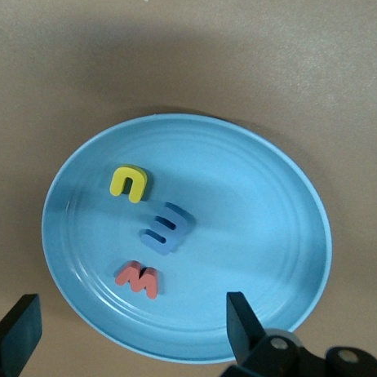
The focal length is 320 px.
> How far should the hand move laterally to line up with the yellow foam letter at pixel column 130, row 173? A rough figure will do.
Left 6 mm.
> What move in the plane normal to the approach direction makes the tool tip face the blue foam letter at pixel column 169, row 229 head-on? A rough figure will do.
Right 21 mm; up 20 mm.
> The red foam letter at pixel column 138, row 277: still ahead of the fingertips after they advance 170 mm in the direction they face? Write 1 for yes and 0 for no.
0
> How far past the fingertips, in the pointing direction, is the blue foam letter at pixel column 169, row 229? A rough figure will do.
63 mm.
